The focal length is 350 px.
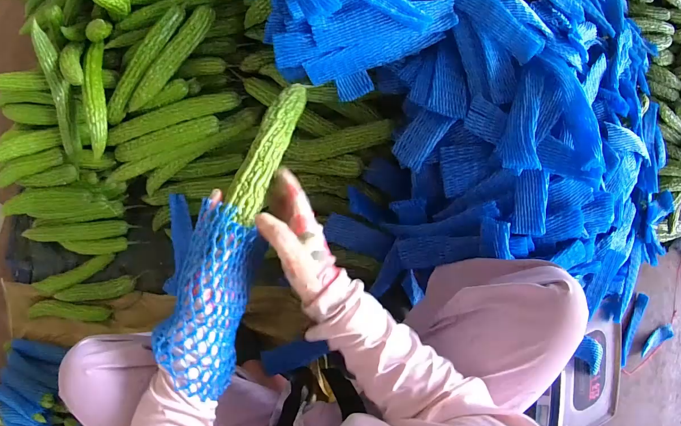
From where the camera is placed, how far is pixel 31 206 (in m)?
0.57

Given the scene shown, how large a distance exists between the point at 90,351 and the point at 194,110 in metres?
0.47

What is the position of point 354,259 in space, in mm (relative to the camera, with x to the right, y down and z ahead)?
(28, 89, 677)

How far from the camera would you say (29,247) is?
69.7cm

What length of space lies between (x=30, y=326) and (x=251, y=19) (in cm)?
99.3

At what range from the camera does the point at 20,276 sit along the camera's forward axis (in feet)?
2.18

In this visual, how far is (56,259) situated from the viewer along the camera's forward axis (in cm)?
70.3

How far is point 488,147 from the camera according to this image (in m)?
0.51

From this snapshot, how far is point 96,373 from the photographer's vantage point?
29.5 centimetres

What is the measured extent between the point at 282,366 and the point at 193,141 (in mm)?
473

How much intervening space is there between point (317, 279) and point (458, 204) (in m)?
0.31

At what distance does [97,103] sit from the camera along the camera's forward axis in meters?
0.48

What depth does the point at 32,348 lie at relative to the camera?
61.0 cm

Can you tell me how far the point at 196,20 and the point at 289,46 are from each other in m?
0.22

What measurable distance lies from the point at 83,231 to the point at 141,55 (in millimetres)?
445

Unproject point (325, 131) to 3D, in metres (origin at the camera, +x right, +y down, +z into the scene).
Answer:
(-0.025, -0.149, 0.631)

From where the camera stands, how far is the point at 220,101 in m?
0.61

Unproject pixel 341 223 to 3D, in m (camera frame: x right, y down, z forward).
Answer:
(0.001, 0.019, 0.633)
